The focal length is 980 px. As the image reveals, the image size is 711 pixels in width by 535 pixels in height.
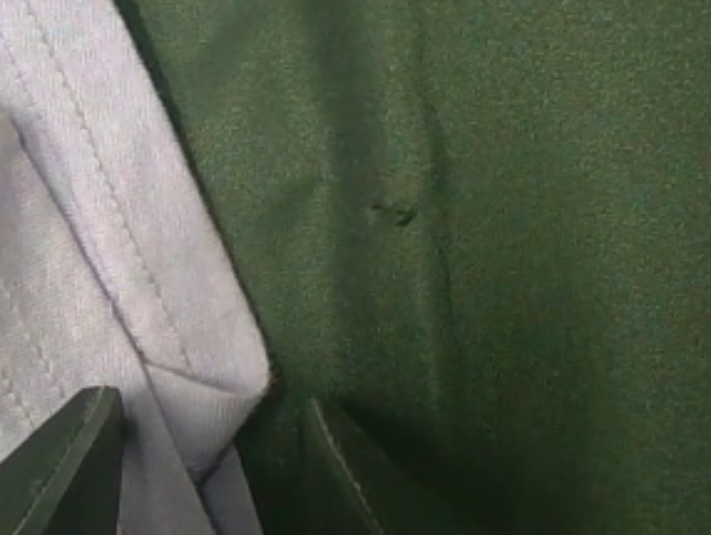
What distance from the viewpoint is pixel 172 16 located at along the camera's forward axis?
0.145 meters

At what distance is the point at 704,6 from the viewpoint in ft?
0.446

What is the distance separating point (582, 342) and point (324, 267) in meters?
0.037

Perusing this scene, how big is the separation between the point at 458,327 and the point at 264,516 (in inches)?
1.60

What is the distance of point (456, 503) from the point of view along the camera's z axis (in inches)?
5.58

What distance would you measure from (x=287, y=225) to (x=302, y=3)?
32 mm

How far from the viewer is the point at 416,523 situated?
9.5cm

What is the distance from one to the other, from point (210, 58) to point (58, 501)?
7.3 cm

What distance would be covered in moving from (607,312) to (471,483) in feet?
0.100

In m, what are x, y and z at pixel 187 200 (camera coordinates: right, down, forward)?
(-0.025, -0.010, 0.145)

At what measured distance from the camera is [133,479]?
0.478 ft

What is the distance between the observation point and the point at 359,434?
125 millimetres

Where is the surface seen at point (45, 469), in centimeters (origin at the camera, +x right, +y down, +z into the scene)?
(-3.4, 2.2, 10.5)

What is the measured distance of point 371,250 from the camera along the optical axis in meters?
0.142

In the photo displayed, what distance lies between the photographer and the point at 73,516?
0.355 ft

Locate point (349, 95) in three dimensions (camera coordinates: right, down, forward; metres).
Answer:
(-0.001, -0.024, 0.141)

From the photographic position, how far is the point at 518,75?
13.8 centimetres

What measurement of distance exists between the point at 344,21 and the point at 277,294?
0.040 m
